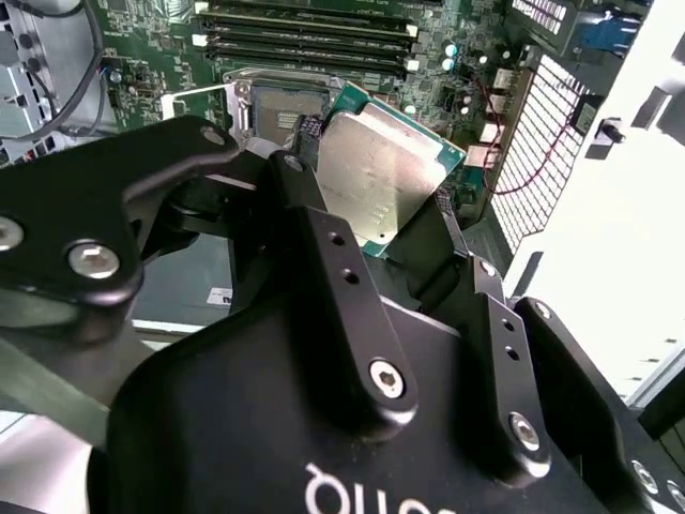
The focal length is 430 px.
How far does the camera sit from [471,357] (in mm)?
94

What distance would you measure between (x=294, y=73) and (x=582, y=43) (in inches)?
7.55

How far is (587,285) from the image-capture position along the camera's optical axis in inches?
17.99

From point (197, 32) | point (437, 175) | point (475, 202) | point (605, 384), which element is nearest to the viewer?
point (605, 384)

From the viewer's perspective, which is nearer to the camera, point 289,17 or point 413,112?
point 289,17

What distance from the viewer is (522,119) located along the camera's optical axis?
0.288 meters

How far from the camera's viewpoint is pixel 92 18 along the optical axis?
288 mm

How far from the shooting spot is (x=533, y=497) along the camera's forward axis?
0.235 ft

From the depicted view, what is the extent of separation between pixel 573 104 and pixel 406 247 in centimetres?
14.1

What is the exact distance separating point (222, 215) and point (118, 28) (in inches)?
10.87

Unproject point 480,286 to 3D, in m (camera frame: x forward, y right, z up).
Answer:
(0.118, 0.039, -0.009)

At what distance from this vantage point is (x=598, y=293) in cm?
46.5

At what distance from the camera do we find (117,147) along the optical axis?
0.274 feet

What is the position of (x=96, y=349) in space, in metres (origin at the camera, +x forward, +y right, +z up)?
(0.063, -0.036, -0.014)

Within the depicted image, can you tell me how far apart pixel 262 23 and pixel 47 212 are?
0.274m

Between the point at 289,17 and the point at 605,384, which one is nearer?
the point at 605,384

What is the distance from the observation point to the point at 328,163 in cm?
14.4

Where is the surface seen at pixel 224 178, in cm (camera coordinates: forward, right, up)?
(10.4, -2.8, 1.9)

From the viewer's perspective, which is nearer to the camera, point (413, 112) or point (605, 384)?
point (605, 384)

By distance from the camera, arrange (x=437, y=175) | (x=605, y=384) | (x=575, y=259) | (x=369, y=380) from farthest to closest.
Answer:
(x=575, y=259), (x=437, y=175), (x=605, y=384), (x=369, y=380)

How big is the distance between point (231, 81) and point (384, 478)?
0.314 meters

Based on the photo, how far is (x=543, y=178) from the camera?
9.50 inches
